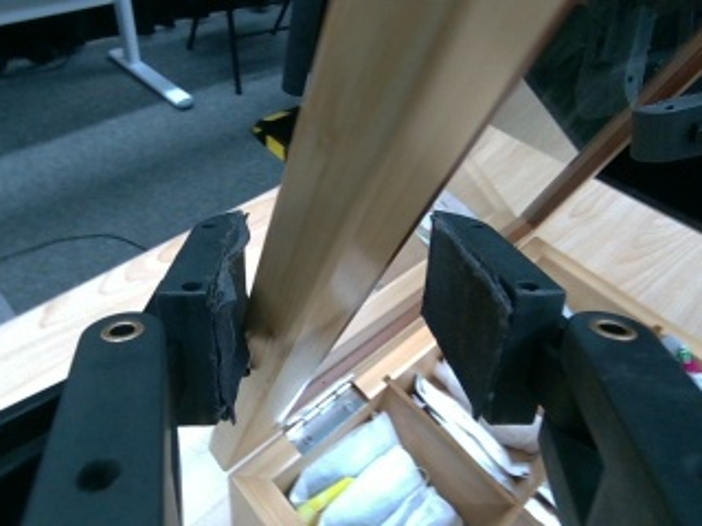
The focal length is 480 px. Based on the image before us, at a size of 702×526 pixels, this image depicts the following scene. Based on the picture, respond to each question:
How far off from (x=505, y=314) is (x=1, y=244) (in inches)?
54.82

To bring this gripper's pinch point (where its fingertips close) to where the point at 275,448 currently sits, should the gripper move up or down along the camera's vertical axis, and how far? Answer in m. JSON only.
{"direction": "down", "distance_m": 0.072}

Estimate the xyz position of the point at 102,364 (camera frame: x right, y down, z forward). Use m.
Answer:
(-0.034, 0.014, 0.061)

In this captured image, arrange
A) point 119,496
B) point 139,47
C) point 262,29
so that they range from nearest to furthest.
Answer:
point 119,496, point 139,47, point 262,29

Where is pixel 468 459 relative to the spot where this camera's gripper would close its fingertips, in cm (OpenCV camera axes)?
(4.8, 7.8, 8.6)

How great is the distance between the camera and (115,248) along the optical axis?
1.18 metres

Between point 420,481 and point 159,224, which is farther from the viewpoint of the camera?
point 159,224

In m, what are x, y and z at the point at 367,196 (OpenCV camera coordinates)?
(0.002, -0.009, 0.066)

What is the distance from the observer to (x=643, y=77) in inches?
8.87

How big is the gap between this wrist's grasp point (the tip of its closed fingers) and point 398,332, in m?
0.13

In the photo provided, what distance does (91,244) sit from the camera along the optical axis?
117.9 cm

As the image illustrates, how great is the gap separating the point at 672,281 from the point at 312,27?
1158 millimetres

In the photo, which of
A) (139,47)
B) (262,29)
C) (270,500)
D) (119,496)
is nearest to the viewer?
(119,496)

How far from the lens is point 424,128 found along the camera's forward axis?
58 mm

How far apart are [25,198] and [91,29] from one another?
1.00m

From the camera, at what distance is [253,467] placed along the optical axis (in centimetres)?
18.0

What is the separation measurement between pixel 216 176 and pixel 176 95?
0.44 m

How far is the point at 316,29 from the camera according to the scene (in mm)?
1295

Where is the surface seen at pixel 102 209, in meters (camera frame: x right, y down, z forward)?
(-0.697, -0.151, 1.269)

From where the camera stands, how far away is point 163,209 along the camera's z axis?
4.303 ft

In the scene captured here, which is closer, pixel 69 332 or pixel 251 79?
pixel 69 332

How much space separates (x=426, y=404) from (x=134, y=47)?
6.357 ft

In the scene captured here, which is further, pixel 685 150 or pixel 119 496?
pixel 685 150

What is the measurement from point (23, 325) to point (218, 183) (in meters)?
1.20

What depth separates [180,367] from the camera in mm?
79

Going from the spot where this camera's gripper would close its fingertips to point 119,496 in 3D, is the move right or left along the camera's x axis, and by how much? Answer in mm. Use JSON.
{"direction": "left", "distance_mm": 21}

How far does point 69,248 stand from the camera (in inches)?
45.50
